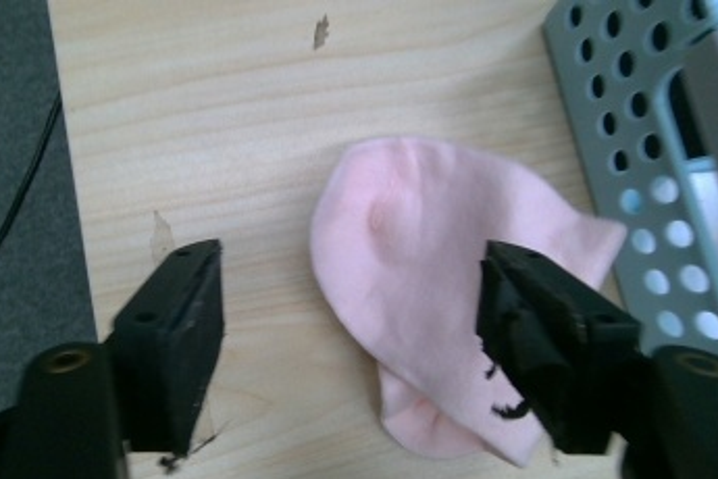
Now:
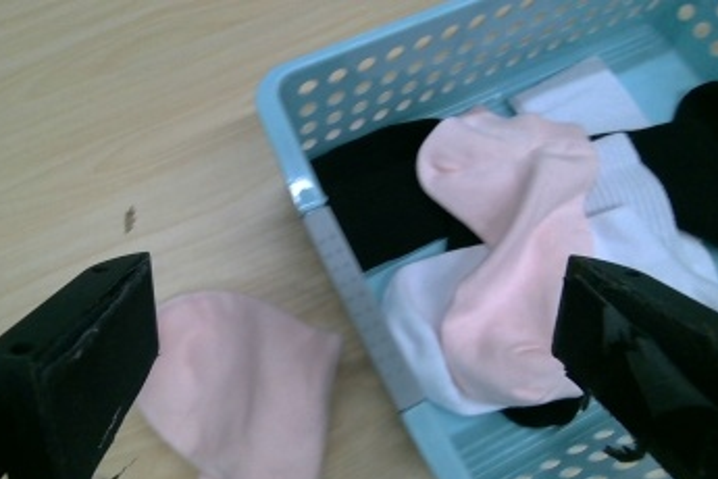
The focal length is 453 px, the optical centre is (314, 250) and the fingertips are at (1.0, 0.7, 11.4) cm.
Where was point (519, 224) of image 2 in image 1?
out of view
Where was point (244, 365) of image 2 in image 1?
[464, 241]
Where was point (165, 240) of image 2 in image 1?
[364, 70]
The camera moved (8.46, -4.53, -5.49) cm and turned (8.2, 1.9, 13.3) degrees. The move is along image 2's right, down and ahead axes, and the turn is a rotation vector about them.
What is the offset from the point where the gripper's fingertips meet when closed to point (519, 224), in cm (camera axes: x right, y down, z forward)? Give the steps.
In image 1: out of view, so can't triangulate
Estimated depth: about 22.4 cm
Right of the camera = (x - centre x) * depth / focal length = (519 - 314) * 22.4 / 453 = 10.1 cm
Down from the camera = (y - centre y) * depth / focal length = (224 - 250) * 22.4 / 453 = -1.3 cm
Offset = (right, down, depth) - fingertips = (10.1, -1.3, 22.4) - (1.0, 0.7, 11.4) = (9.1, -2.0, 11.0) cm
Between the fingers? no
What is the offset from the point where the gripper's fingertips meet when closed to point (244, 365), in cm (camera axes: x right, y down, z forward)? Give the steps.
In image 1: (464, 241)
Lens distortion: small
Without the rotation = (464, 241) rotated by (-8.2, -1.9, -13.3) degrees = (449, 273)
Parallax in x = 449 - 244 = 205 px
Pixels from centre = 449 - 314 = 135 px
Depth = (focal length * move right - pixels from centre * move ahead) / parallax = (453 * 8.46 - 135 * (-5.49)) / 205 = (3832.38 - (-741.15)) / 205 = 4573.53 / 205 = 22.3 cm
Right of the camera = (x - centre x) * depth / focal length = (244 - 314) * 22.3 / 453 = -3.4 cm
Down from the camera = (y - centre y) * depth / focal length = (365 - 250) * 22.3 / 453 = 5.7 cm
Offset = (right, down, depth) - fingertips = (-3.4, 5.7, 22.3) - (1.0, 0.7, 11.4) = (-4.4, 5.0, 10.9) cm
Between the fingers? no
